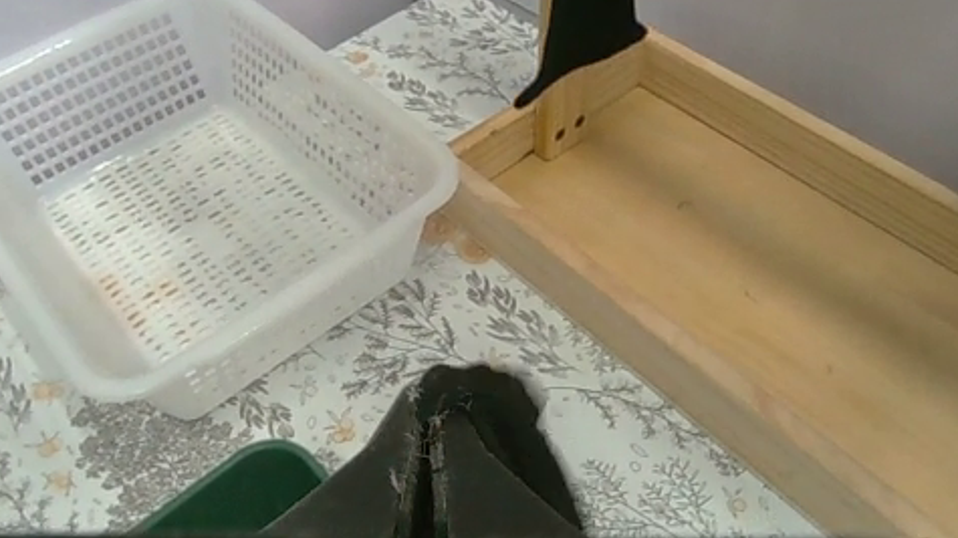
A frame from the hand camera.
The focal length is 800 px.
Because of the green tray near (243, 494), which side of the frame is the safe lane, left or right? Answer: Right.
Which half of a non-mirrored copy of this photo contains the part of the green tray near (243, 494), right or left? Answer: Left.
